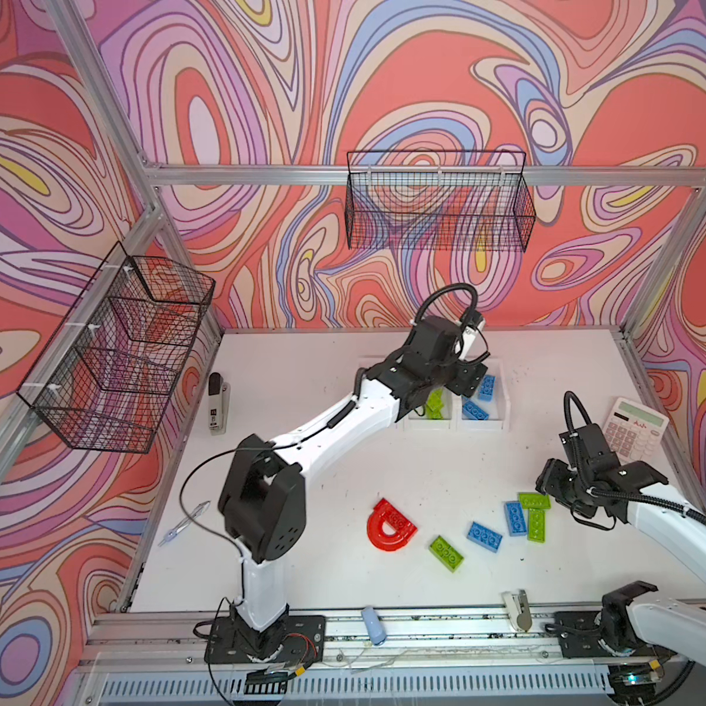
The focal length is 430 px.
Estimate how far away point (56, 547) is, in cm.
68.9
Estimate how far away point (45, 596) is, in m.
0.67
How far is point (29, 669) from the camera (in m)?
0.63
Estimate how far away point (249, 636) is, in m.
0.63
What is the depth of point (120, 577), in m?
0.84
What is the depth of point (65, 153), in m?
0.73
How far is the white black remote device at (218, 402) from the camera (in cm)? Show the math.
Physical size ≈ 16.1 cm
Edge pixels: (218, 370), (218, 435)
Size in pixels = 435 − 370 = 65 px
Depth = focal length × physical size ÷ size in pixels = 430 × 16.1 ÷ 65 = 106.5 cm
